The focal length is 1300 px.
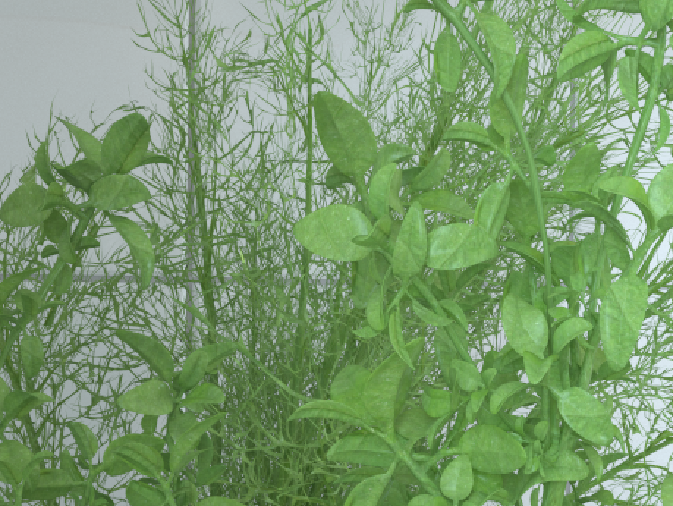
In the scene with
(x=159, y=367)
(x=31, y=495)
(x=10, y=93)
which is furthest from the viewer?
(x=10, y=93)

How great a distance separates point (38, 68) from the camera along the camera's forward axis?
1.86ft

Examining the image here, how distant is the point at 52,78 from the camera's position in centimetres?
57

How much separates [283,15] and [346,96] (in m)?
0.05

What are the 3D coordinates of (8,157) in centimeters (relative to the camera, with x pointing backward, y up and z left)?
(-56, 4, 14)

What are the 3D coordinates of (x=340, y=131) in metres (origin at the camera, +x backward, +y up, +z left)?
(-0.21, 0.02, 0.00)

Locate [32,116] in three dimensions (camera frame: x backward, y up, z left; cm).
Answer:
(-57, 6, 13)

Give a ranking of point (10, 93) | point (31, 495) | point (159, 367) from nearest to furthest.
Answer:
point (31, 495) → point (159, 367) → point (10, 93)

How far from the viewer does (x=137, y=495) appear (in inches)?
7.8

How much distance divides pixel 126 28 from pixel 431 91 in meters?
0.26

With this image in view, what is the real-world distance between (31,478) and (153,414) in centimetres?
4

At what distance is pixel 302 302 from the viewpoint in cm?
34

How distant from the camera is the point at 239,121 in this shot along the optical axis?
1.93 ft

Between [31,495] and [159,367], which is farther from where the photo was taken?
[159,367]

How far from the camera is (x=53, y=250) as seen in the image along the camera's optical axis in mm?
220

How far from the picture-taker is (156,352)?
249 millimetres

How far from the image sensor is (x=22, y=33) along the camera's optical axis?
57cm

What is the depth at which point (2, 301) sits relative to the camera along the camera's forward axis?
20 centimetres

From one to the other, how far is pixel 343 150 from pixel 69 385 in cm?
38

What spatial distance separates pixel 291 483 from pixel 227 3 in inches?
11.0

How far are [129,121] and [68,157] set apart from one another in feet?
1.20
